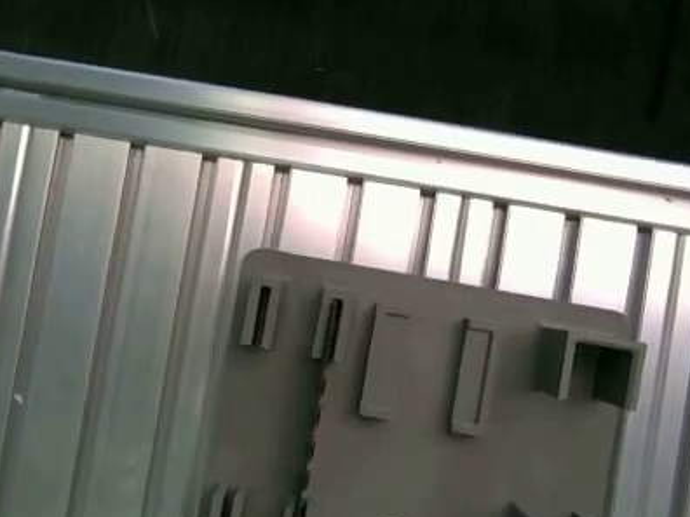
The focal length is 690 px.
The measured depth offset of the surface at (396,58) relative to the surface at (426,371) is 84.2 centimeters.
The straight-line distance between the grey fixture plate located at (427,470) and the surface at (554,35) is 104.6 centimeters.
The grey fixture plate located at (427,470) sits 36.1 centimeters from the camera.
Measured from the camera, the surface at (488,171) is 37.8 centimeters away.
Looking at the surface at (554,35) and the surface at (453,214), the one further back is the surface at (554,35).
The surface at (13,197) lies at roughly 36.5 centimeters from the camera.
